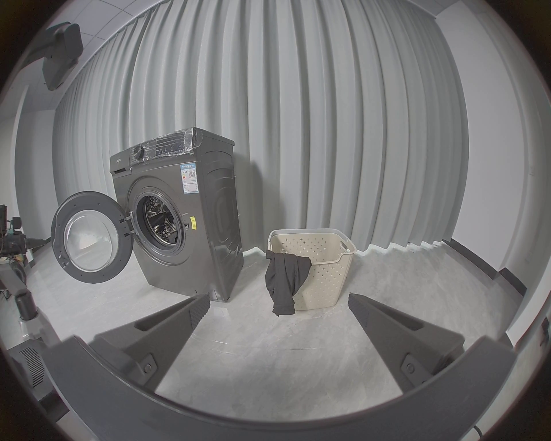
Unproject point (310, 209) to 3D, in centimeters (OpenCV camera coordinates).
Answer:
(25.8, -7.8, 109.6)

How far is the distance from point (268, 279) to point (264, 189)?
0.617 m

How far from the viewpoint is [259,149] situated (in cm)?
92.8

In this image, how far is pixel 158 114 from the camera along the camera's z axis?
834 millimetres

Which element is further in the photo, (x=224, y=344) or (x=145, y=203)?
(x=145, y=203)

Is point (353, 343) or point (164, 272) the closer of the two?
point (353, 343)

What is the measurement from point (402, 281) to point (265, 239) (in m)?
1.049

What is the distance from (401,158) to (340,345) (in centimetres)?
126.3

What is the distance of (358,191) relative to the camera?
1.023m

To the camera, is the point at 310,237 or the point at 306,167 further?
the point at 306,167

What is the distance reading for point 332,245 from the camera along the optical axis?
797 millimetres

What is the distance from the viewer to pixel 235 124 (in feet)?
2.834

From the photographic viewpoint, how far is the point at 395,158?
89.0cm

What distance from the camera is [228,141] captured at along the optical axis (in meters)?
0.732

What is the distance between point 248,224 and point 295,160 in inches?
22.91

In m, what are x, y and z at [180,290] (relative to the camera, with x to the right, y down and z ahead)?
(-0.556, 0.414, 0.728)

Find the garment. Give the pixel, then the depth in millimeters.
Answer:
[285,278], 537 millimeters

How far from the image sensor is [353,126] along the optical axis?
83.0 cm
